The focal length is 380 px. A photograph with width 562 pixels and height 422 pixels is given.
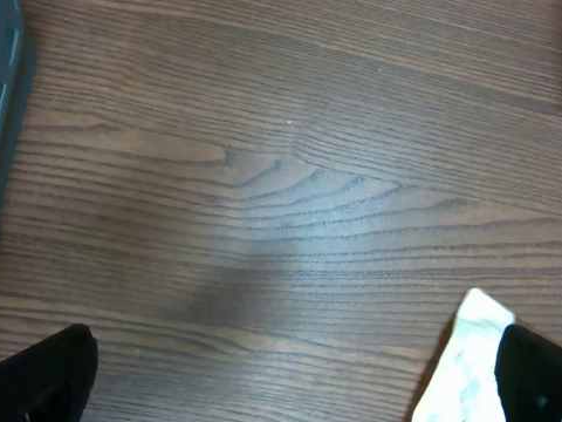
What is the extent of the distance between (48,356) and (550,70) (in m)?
0.379

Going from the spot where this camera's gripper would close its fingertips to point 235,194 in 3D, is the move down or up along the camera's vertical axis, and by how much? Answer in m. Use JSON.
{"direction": "up", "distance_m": 0.046}

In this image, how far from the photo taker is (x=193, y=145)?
26.5cm

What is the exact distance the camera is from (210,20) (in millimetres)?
271

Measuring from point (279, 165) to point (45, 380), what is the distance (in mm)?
211

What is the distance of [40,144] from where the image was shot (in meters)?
0.253

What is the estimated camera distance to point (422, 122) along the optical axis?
287 mm

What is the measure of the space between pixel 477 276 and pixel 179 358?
227 millimetres

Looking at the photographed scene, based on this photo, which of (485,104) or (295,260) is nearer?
(295,260)

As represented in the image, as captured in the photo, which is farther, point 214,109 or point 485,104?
point 485,104

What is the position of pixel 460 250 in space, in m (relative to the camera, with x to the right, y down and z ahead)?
(0.138, 0.030, 0.287)

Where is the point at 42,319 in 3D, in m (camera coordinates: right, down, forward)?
(-0.154, 0.070, 0.248)

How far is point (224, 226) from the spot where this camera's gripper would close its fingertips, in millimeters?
177

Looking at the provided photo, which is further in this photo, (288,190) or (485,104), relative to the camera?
(485,104)

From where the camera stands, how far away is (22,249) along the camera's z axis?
0.249 metres

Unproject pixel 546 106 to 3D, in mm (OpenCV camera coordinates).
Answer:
(216, -85, 301)

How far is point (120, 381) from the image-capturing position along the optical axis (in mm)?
252

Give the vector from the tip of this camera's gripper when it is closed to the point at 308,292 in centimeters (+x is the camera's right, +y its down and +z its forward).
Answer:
(1.8, 2.4, 17.5)

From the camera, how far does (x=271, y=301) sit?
0.876ft

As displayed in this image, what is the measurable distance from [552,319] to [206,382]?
270 mm

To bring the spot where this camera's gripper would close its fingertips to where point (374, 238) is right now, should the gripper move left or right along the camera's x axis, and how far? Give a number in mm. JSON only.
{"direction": "right", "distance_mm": 67}

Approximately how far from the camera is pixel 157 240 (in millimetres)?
259

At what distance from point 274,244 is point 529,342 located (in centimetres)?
20.0

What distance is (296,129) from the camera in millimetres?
275

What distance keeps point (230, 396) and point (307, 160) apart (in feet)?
0.569
